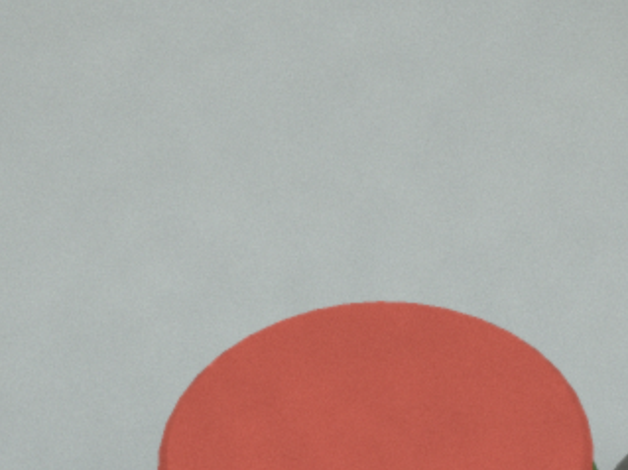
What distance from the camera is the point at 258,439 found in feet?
1.150

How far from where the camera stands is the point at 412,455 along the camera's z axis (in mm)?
345

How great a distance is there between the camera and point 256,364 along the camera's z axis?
1.201 ft

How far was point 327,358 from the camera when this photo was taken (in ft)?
1.200

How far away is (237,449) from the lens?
34.9 cm

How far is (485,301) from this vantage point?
0.516 m
